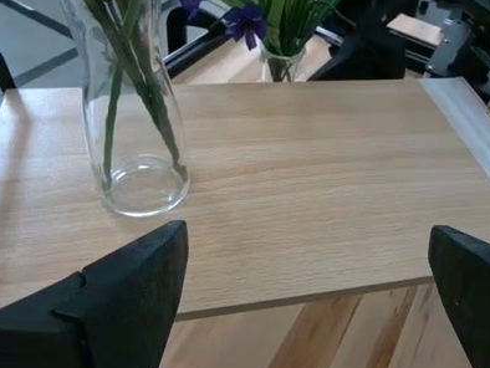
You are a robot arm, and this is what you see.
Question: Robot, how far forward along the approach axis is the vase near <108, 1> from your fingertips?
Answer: 7.7 centimetres

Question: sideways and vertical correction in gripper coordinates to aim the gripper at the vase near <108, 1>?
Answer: left: 7.8 centimetres and up: 6.6 centimetres

